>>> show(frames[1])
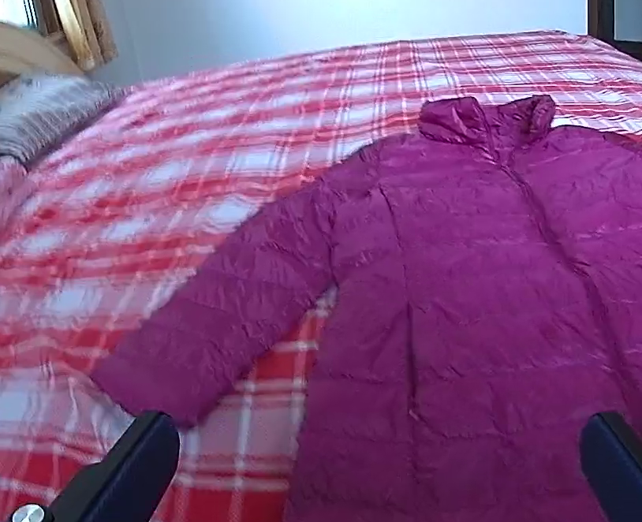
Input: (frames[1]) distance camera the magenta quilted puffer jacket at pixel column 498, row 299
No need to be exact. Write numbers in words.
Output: thirty-six centimetres
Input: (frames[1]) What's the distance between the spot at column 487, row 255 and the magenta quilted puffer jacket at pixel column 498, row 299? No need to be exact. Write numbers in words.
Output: five centimetres
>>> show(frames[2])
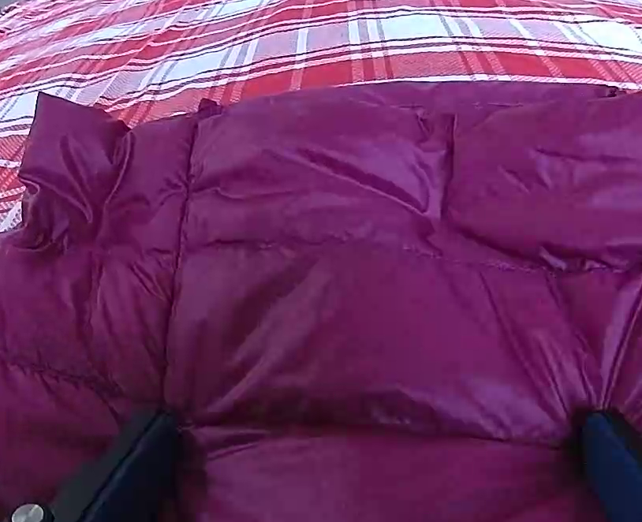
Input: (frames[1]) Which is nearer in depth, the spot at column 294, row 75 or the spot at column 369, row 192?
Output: the spot at column 369, row 192
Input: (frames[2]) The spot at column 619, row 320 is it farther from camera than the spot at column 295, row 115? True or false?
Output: false
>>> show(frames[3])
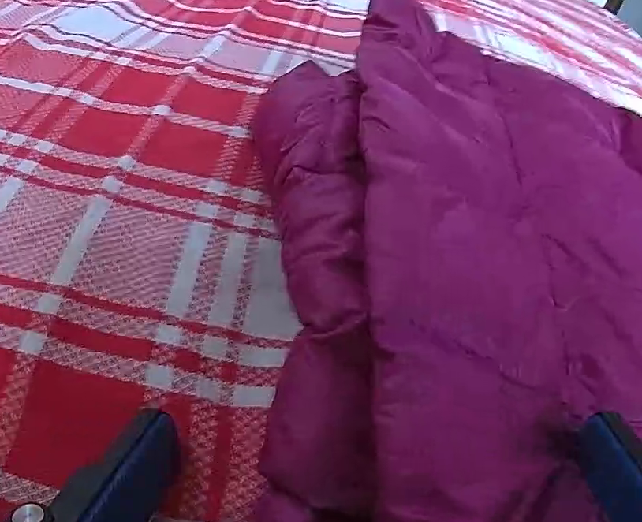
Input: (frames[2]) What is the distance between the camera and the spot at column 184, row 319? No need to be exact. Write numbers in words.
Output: eleven centimetres
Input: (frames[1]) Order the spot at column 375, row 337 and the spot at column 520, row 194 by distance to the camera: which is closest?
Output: the spot at column 375, row 337
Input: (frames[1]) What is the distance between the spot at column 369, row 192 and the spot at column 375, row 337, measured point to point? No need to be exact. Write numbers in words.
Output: twenty-one centimetres
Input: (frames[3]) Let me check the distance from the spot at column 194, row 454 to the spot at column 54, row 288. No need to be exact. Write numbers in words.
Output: six centimetres
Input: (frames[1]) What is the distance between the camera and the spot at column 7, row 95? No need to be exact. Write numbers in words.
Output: one hundred nineteen centimetres
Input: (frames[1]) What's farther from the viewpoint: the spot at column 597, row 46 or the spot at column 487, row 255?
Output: the spot at column 597, row 46
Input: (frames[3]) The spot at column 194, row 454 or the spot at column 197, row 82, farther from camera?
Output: the spot at column 197, row 82
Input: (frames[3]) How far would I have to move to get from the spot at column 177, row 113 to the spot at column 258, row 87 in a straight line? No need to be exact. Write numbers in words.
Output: five centimetres
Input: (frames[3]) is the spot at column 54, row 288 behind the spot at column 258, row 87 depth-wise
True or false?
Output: false
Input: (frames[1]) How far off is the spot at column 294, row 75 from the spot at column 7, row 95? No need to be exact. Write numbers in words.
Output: eighty-nine centimetres
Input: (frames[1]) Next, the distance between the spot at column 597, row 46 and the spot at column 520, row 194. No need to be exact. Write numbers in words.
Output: one hundred centimetres
